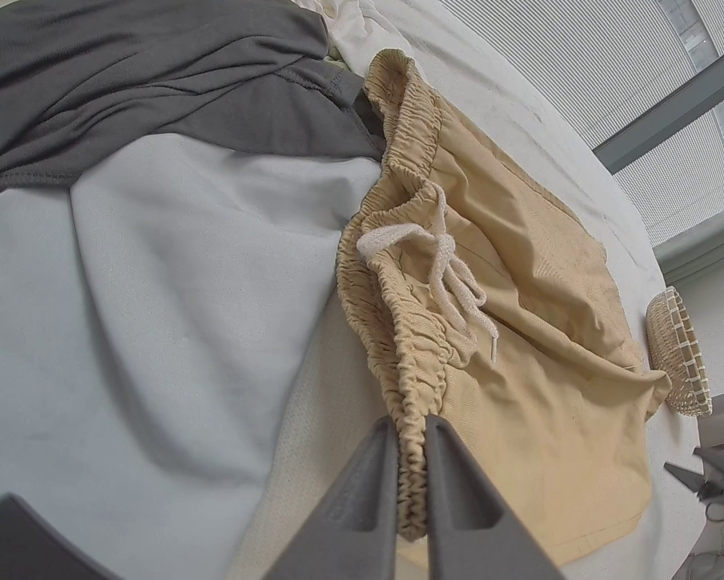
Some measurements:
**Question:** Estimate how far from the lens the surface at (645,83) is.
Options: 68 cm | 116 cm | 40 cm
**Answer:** 68 cm

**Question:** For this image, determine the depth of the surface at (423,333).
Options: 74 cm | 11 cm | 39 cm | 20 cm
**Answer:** 11 cm

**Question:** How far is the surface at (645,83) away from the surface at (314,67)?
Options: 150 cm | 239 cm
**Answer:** 150 cm

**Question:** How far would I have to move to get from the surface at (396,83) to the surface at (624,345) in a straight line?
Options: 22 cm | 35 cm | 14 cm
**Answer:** 35 cm

